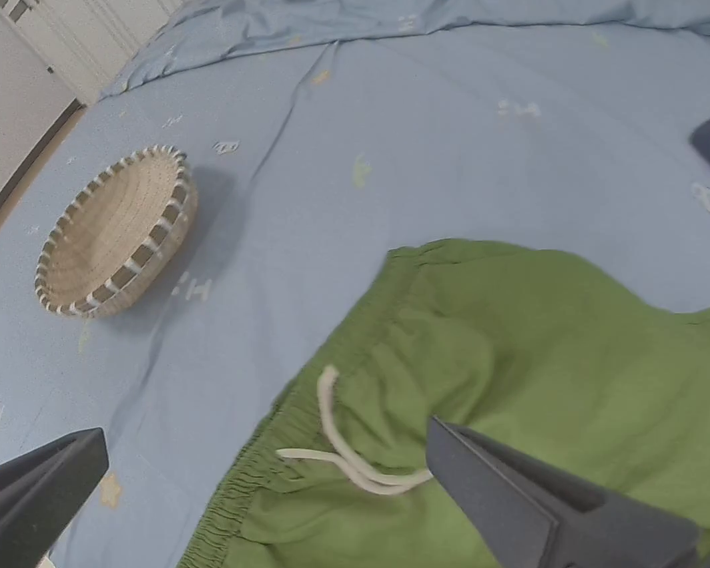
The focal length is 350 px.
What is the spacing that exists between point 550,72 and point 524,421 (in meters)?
0.430

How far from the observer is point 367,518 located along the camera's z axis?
0.713 feet

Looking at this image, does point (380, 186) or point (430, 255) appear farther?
point (380, 186)

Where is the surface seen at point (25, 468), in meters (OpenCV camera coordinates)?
(-0.066, 0.042, 0.046)

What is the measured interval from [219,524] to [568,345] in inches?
10.47

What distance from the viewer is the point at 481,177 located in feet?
1.126

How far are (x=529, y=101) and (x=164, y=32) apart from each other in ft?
3.486

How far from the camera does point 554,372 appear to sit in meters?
0.195

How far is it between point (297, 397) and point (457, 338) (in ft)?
0.364

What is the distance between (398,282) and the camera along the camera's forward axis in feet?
0.859

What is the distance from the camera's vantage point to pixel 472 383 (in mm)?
208

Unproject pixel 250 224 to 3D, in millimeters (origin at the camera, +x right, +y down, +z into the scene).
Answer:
(-120, -69, 384)

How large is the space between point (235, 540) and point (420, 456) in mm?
152

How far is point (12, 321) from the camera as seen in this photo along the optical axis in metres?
0.430

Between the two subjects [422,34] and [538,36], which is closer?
[538,36]

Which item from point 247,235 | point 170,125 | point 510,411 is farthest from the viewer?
point 170,125

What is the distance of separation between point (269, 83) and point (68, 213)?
412 mm

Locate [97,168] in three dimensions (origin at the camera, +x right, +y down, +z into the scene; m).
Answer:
(-0.556, -0.257, 0.591)

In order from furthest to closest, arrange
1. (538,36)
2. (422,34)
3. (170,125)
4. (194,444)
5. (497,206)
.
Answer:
(170,125) > (422,34) > (538,36) > (497,206) > (194,444)

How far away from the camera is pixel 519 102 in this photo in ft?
1.243

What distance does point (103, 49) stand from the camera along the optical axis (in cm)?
121.0

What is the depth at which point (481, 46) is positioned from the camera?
1.462 ft

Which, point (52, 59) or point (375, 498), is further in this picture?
point (52, 59)
